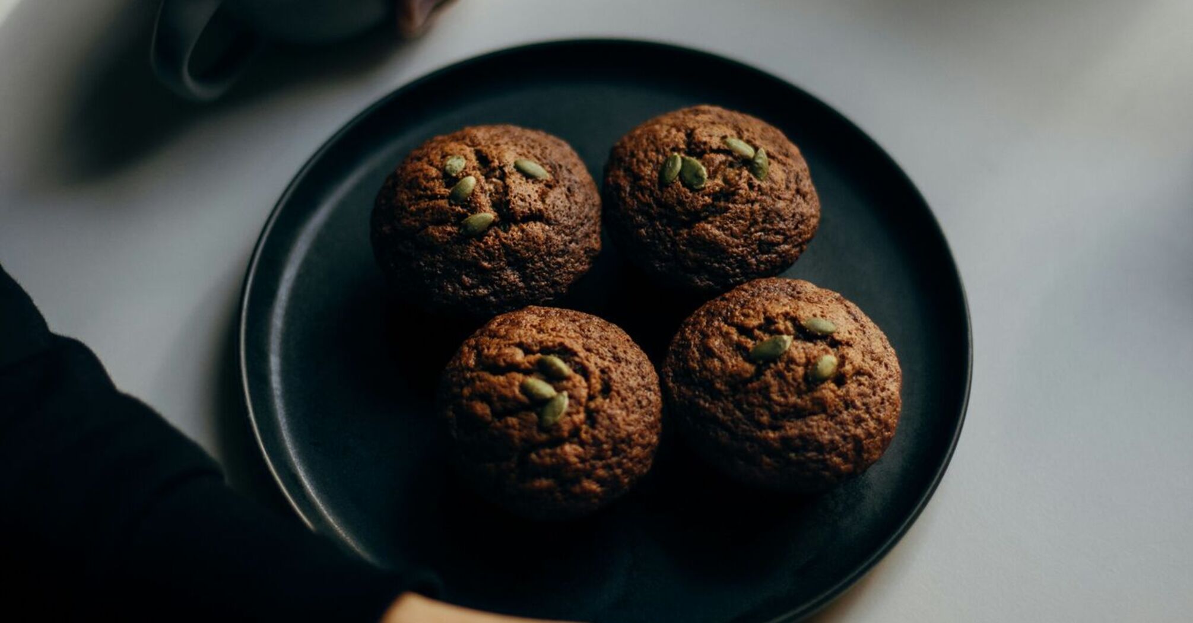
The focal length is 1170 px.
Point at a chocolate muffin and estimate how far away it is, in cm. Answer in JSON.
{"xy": [784, 385], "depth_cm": 34.2}
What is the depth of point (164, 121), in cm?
42.8
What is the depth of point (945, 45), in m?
0.455
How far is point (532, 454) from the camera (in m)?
0.334
